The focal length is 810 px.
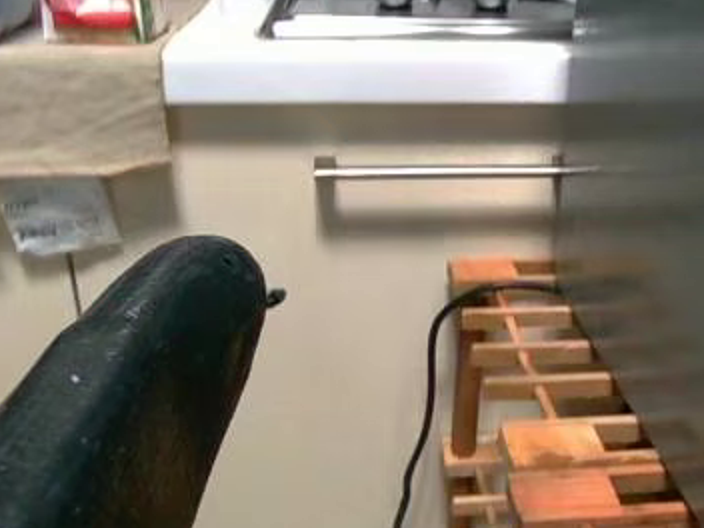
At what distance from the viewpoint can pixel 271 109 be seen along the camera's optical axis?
0.56 meters

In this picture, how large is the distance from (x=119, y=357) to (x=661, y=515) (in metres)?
0.35

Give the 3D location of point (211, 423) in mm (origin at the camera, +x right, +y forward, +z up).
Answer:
(-15, 90, -17)

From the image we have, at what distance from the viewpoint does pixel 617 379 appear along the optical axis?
1.523 feet

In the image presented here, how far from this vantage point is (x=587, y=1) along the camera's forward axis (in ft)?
1.59

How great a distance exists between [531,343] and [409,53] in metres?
0.22

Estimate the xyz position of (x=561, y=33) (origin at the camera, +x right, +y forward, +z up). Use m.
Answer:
(0.157, 0.587, 0.174)

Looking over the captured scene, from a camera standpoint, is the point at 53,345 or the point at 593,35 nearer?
the point at 53,345

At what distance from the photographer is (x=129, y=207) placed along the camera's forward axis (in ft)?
1.97

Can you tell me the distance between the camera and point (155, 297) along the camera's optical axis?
8.1 cm

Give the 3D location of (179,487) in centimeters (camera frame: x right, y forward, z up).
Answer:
(-1.6, 8.1, -2.1)

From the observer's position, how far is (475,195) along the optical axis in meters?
0.60

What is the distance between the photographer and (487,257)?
2.042ft

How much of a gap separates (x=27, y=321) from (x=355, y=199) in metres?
0.27

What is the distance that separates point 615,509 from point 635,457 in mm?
39

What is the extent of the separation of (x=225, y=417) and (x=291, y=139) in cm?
49.5

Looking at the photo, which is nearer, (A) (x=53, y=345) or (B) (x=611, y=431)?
(A) (x=53, y=345)

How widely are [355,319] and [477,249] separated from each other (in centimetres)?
11.1

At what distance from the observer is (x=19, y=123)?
547 millimetres

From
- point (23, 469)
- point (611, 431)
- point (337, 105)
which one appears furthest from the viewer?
point (337, 105)

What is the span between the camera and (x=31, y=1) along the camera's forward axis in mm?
581

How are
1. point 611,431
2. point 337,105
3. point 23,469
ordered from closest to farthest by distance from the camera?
point 23,469
point 611,431
point 337,105

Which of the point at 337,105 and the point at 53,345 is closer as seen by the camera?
the point at 53,345
